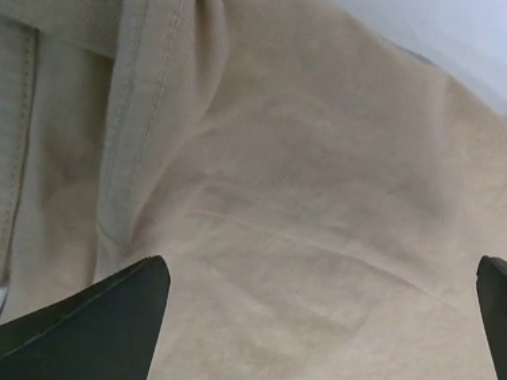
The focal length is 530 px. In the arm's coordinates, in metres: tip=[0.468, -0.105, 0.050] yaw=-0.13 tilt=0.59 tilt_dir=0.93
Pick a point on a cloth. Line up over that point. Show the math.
Cloth: pixel (159, 98)
Going straight down, the gripper lands at: (293, 228)
Error right in the picture ~ -0.038 m
Error up in the picture ~ 0.049 m
Picture right, in the arm's axes = (cos(yaw), sin(yaw)) = (cos(-0.13), sin(-0.13)) = (0.992, -0.130)
Picture up, in the arm's axes = (-sin(yaw), cos(yaw)) = (0.130, 0.992)
Move = error right * picture right + error up * picture up = -0.038 * (0.992, -0.130) + 0.049 * (0.130, 0.992) = (-0.031, 0.054) m
Target = tip + move = (0.468, -0.105) + (-0.031, 0.054) = (0.437, -0.051) m
Distance to move = sqrt((-0.031)**2 + 0.054**2) = 0.062 m
Already lined up (within 0.02 m)? 0.062 >= 0.02, so no
